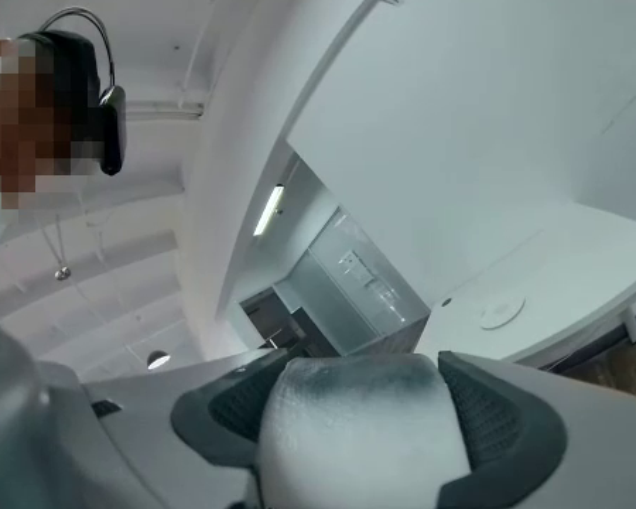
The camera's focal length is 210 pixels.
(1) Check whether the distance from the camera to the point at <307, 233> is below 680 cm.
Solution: yep
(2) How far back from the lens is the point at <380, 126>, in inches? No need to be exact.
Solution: ~36 in
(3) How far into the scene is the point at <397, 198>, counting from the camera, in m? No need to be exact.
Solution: ~0.99 m
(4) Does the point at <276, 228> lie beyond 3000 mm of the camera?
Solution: yep
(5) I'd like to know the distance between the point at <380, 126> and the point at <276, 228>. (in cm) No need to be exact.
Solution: ~411 cm
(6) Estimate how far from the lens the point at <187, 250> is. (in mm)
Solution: ~3529 mm
